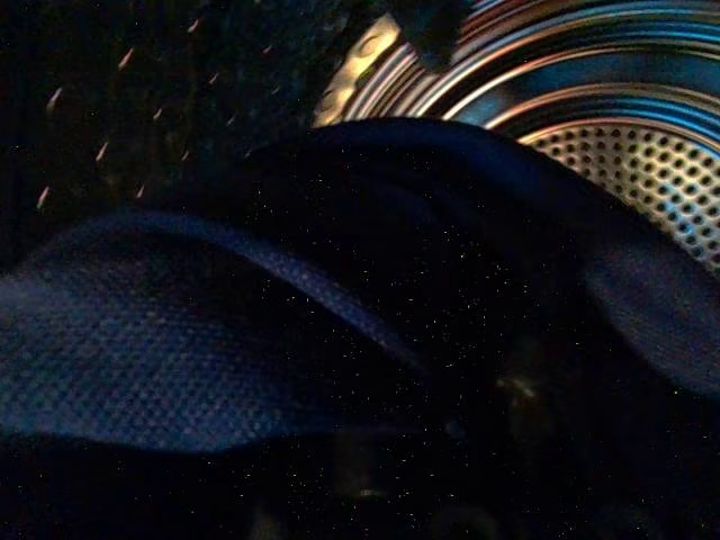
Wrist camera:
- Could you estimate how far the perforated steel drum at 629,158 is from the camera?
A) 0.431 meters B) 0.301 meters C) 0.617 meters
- A)
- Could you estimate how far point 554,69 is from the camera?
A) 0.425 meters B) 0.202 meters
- A)
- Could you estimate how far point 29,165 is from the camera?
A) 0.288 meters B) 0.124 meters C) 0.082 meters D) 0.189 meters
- D)
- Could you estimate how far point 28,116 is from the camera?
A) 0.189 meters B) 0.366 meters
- A)
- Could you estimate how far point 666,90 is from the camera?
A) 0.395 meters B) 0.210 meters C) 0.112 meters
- A)
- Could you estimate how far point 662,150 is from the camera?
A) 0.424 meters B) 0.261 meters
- A)
